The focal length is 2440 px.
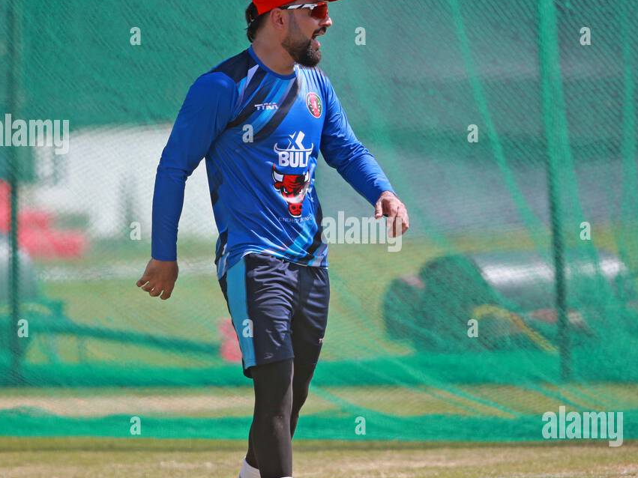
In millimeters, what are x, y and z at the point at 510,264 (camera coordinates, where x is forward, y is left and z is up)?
(15691, -1236, -162)

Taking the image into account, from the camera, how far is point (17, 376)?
53.1 ft

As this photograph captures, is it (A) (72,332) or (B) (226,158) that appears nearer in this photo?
(B) (226,158)

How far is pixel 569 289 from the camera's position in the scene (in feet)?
50.8

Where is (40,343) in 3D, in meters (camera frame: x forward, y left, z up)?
(16.23, 1.85, -0.69)

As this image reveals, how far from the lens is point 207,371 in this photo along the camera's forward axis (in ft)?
52.9

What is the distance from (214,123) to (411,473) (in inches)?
181

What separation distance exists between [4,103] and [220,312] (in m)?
2.05

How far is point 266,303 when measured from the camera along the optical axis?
9.20m

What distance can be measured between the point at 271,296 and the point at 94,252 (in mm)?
7376

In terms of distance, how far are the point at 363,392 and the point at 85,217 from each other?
2348 mm

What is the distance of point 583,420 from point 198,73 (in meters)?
3.42

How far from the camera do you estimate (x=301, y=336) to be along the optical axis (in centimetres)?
962

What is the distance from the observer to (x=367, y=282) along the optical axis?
15.9 meters

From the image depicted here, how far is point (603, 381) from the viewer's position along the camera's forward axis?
15.2 metres

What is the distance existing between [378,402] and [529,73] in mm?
2380

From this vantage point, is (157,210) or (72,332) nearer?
(157,210)

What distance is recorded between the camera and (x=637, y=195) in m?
15.6

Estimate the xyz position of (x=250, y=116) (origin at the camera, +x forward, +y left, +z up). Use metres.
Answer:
(9.40, 0.27, 0.47)

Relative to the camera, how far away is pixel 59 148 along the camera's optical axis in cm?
1667

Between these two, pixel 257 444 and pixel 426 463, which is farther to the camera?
pixel 426 463
